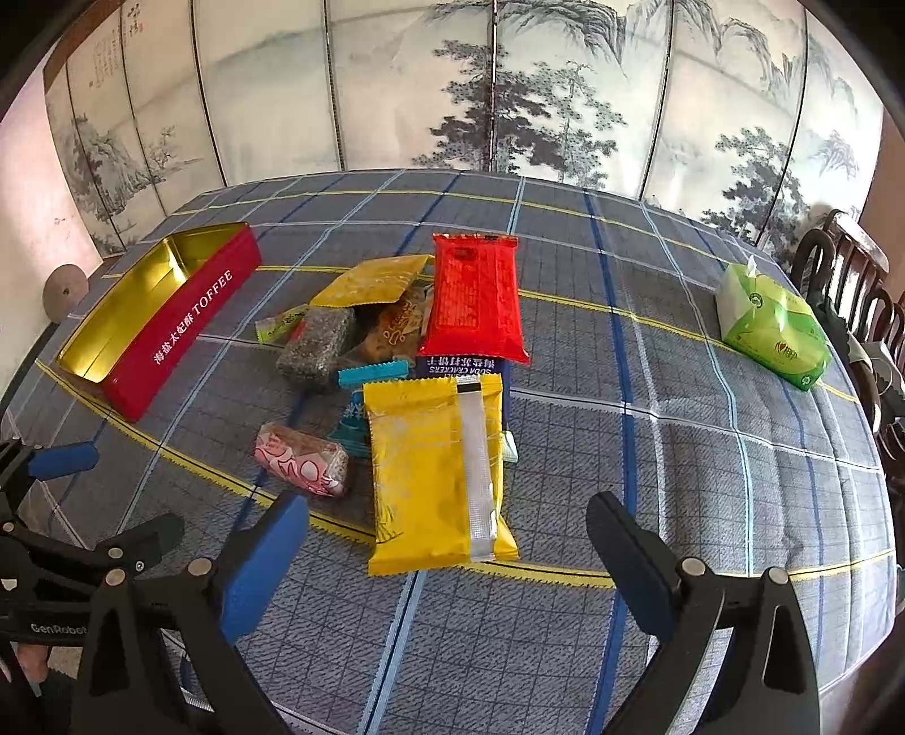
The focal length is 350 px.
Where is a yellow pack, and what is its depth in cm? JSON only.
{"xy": [425, 498], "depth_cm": 15.5}
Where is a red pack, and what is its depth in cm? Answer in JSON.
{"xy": [475, 317], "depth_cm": 19.7}
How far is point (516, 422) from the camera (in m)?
0.206
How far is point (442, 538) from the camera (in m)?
0.149
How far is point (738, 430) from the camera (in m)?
0.191
